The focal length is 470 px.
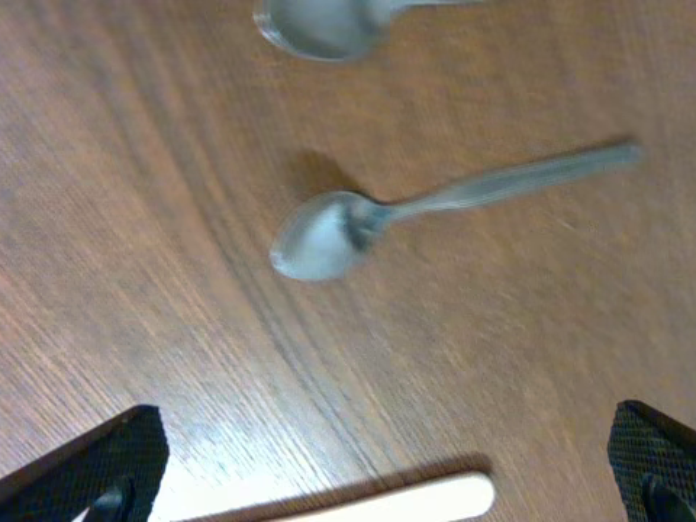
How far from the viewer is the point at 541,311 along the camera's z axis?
0.189 meters

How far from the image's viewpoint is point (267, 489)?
0.645ft

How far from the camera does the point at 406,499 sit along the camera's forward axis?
20.6cm

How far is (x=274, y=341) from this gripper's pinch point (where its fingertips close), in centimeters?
9.0

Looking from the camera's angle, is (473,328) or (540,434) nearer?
(473,328)

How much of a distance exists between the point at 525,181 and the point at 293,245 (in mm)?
88

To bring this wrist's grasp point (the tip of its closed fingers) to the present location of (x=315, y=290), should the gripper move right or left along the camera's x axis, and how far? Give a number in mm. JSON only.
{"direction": "left", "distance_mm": 20}

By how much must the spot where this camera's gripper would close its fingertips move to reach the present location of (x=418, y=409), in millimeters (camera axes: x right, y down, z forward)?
(22, 28, 100)

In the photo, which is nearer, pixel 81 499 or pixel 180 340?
pixel 81 499

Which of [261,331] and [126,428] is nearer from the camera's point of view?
[126,428]

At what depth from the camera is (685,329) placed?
0.202 m

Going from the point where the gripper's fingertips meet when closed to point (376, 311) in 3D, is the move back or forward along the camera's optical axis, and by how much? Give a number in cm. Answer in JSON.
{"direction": "forward", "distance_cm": 8.4}

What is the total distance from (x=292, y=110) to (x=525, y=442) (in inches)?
6.84

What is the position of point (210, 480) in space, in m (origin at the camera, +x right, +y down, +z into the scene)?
(-0.054, 0.087, 0.192)

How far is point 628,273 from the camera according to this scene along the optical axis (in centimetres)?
18.9

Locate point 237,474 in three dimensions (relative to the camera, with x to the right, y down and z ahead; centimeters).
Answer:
(-4.4, 8.6, 19.3)

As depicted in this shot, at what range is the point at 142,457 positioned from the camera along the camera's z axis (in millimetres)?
91

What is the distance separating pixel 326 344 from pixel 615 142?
13.4cm

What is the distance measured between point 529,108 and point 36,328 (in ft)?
0.604

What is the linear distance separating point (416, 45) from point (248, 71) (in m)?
0.054

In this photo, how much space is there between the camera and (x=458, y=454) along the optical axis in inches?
8.08

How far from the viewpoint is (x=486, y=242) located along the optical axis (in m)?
0.176

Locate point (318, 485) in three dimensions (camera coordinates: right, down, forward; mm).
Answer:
(-12, 95, 200)

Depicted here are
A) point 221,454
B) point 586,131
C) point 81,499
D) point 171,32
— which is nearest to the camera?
point 81,499

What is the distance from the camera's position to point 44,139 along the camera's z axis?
14.8 cm

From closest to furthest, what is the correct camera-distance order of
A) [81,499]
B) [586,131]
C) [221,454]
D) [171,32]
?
1. [81,499]
2. [171,32]
3. [586,131]
4. [221,454]

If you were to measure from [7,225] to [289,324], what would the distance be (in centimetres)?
9.2
